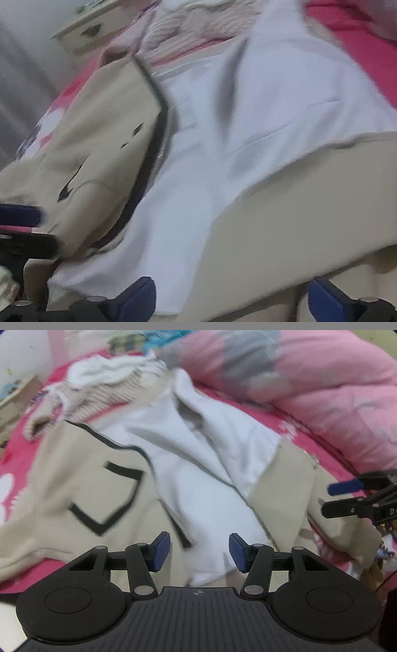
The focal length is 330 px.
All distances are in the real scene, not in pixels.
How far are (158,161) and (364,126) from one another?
22.6cm

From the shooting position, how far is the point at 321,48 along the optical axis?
0.33 meters

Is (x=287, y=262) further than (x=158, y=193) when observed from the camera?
No

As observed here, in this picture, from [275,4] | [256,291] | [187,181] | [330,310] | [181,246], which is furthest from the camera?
[275,4]

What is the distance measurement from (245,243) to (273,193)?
0.04m

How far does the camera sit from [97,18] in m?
1.35

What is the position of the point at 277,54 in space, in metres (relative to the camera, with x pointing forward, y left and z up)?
(0.336, -0.080, 0.113)

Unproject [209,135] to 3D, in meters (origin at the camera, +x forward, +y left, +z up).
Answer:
(0.339, -0.011, 0.026)

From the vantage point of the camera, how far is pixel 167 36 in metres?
0.66

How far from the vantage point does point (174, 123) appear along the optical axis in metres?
0.43

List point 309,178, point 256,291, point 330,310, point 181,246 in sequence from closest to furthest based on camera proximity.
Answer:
point 330,310 < point 256,291 < point 309,178 < point 181,246

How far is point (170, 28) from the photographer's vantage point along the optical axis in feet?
2.13

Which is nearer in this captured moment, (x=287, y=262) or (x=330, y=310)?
(x=330, y=310)

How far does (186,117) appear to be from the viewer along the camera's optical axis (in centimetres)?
43.0

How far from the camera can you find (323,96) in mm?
280

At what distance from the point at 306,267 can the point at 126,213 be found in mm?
213

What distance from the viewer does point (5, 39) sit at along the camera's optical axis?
135.5 cm

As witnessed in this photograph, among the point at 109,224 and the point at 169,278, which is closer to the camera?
the point at 169,278

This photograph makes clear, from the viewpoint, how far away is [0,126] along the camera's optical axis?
132.8cm

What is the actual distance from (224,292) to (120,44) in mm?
628

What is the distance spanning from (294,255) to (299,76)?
0.588 ft

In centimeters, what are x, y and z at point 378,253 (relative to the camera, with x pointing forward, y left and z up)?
(18.7, -11.4, -5.6)

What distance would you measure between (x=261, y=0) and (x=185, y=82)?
0.21 metres
